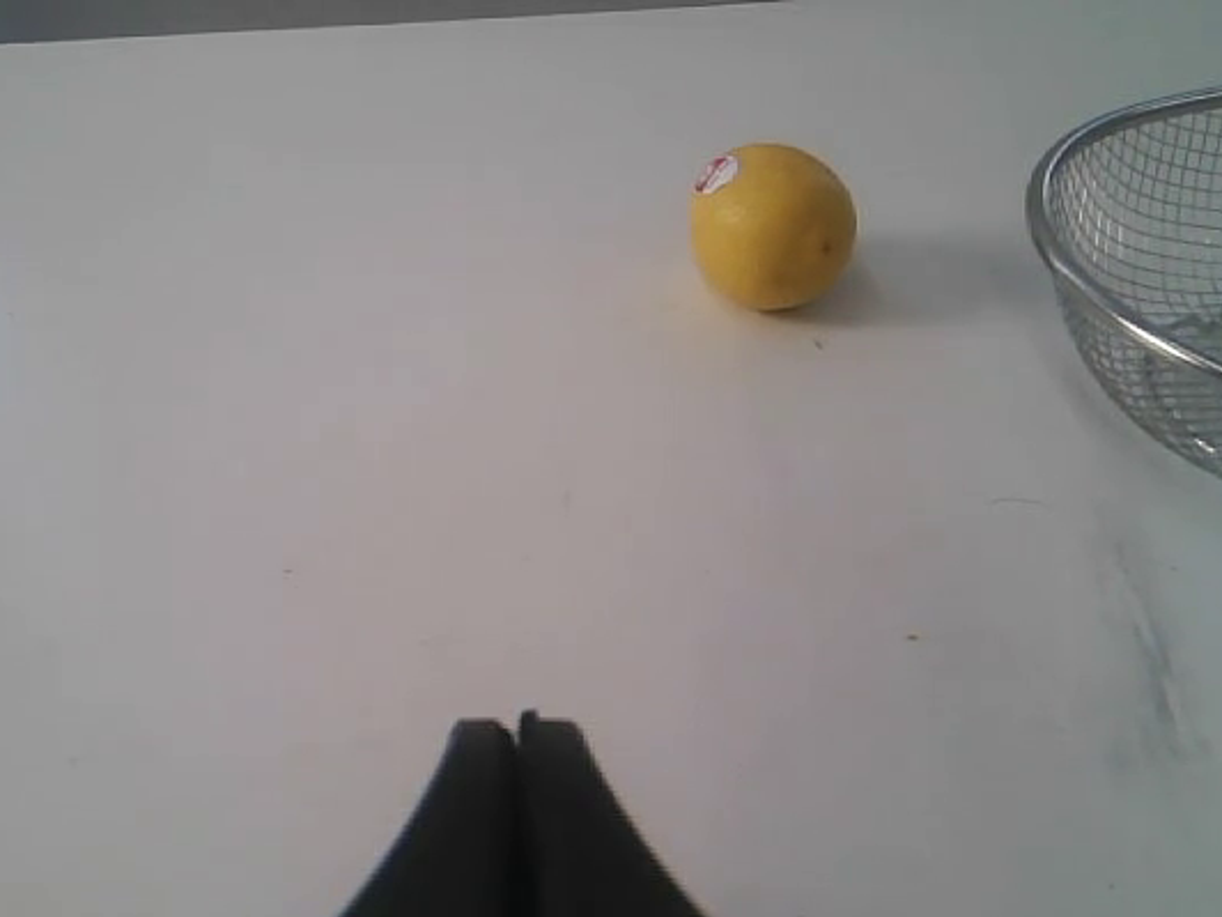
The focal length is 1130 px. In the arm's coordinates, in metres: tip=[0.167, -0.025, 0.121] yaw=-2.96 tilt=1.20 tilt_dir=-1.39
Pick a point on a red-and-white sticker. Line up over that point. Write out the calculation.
Red-and-white sticker: pixel (715, 173)
Going straight down, the gripper lands: below the picture
Offset right in the picture ≈ 0.073 m
Offset up in the picture ≈ 0.307 m
Picture right, in the arm's axes = (cos(yaw), sin(yaw)) = (cos(-2.96), sin(-2.96)) = (-0.984, -0.181)
Picture up, in the arm's axes = (-sin(yaw), cos(yaw)) = (0.181, -0.984)
Move = offset right × picture right + offset up × picture up = 0.073 × (-0.984, -0.181) + 0.307 × (0.181, -0.984) = (-0.016, -0.315) m
Target = tip + move = (0.167, -0.025) + (-0.016, -0.315) = (0.151, -0.340) m
Distance to move = √((-0.016)² + (-0.315)²) = 0.315 m
Lined up before moving (within 0.02 m)? 0.315 ≥ 0.02, so no
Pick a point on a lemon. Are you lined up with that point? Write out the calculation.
Lemon: pixel (772, 226)
Going straight down, the gripper lands: below the picture
Offset right in the picture ≈ 0.089 m
Offset up in the picture ≈ 0.279 m
Picture right, in the arm's axes = (cos(yaw), sin(yaw)) = (cos(-2.96), sin(-2.96)) = (-0.984, -0.181)
Picture up, in the arm's axes = (-sin(yaw), cos(yaw)) = (0.181, -0.984)
Move = offset right × picture right + offset up × picture up = 0.089 × (-0.984, -0.181) + 0.279 × (0.181, -0.984) = (-0.037, -0.291) m
Target = tip + move = (0.167, -0.025) + (-0.037, -0.291) = (0.130, -0.316) m
Distance to move = √((-0.037)² + (-0.291)²) = 0.293 m
Lined up (within 0.02 m)? 0.293 ≥ 0.02, so no
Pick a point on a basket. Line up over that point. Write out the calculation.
Basket: pixel (1124, 256)
Going straight down, the gripper lands: below the picture
Offset right in the picture ≈ 0.215 m
Offset up in the picture ≈ 0.287 m
Picture right, in the arm's axes = (cos(yaw), sin(yaw)) = (cos(-2.96), sin(-2.96)) = (-0.984, -0.181)
Picture up, in the arm's axes = (-sin(yaw), cos(yaw)) = (0.181, -0.984)
Move = offset right × picture right + offset up × picture up = 0.215 × (-0.984, -0.181) + 0.287 × (0.181, -0.984) = (-0.160, -0.321) m
Target = tip + move = (0.167, -0.025) + (-0.160, -0.321) = (0.007, -0.346) m
Distance to move = √((-0.160)² + (-0.321)²) = 0.359 m
Lined up before moving (within 0.02 m)? 0.359 ≥ 0.02, so no
